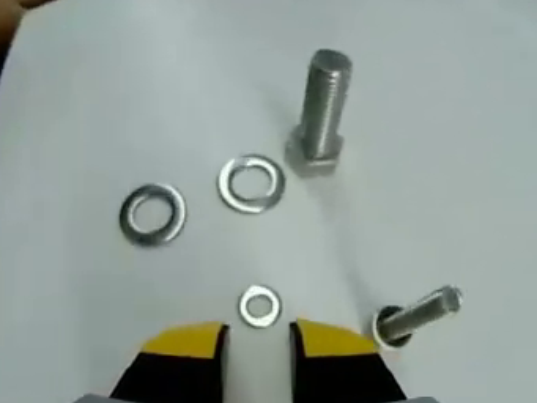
The span of the small silver washer near (x=243, y=162) from edge to edge is 35 mm.
From where the picture was taken, the small silver washer near (x=243, y=162) is about 186 mm away.
Looking through the camera, the large bolt near (x=317, y=142) is about 168 mm away.
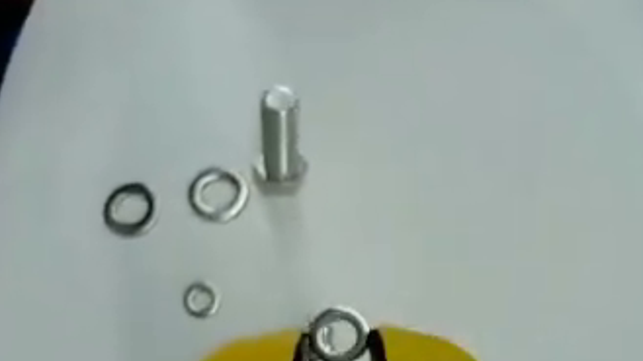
The span of the small washer near (x=219, y=213) from edge to edge is 35 mm.
From where the picture was taken, the large silver bolt near (x=280, y=168) is about 233 mm away.
Looking through the camera, the small washer near (x=219, y=213) is about 232 mm away.
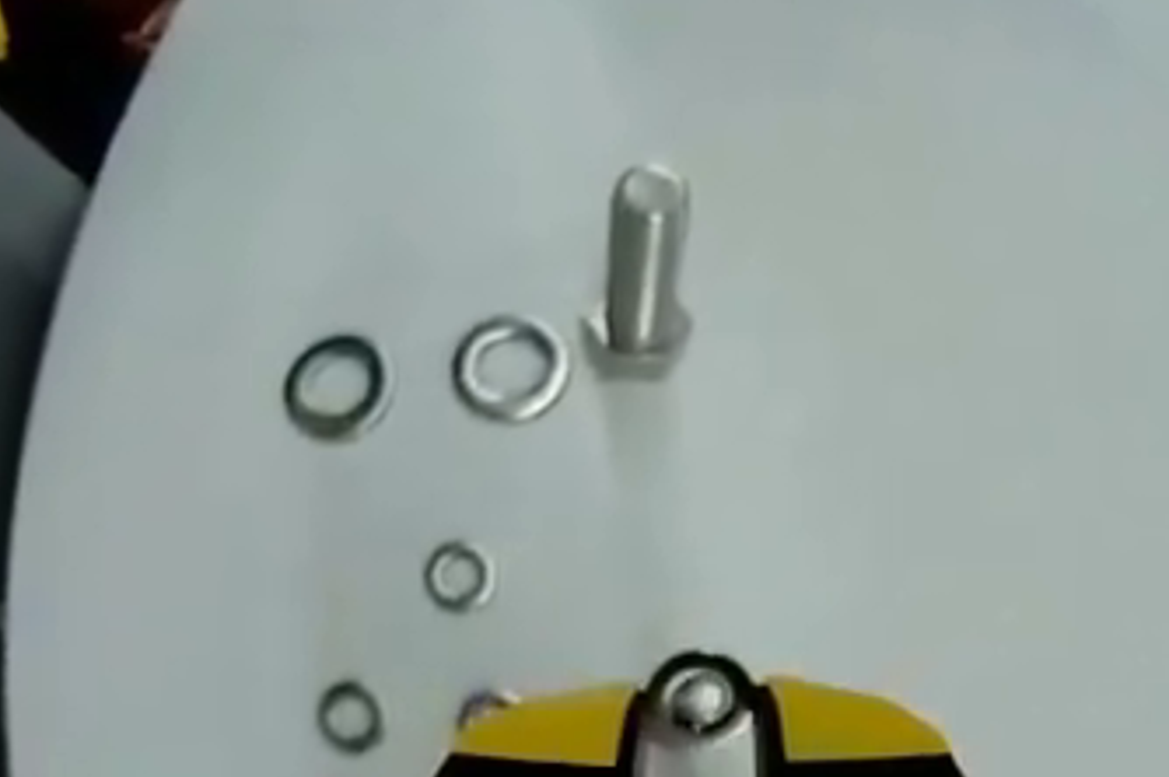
From where the picture was taken, the large silver bolt near (x=638, y=330) is about 212 mm away.
Looking through the camera, the small washer near (x=509, y=330) is about 229 mm away.
